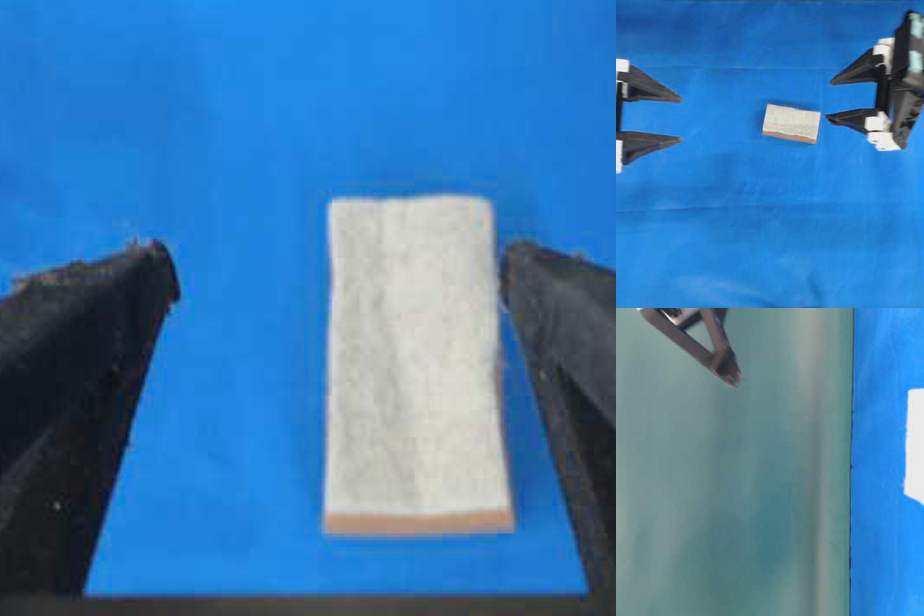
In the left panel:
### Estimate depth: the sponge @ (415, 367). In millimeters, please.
I'd estimate 348 millimeters.

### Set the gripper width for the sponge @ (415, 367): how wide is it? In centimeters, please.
About 5.3 centimeters, judging by the image.

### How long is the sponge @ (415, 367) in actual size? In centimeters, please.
10.8 centimeters end to end.

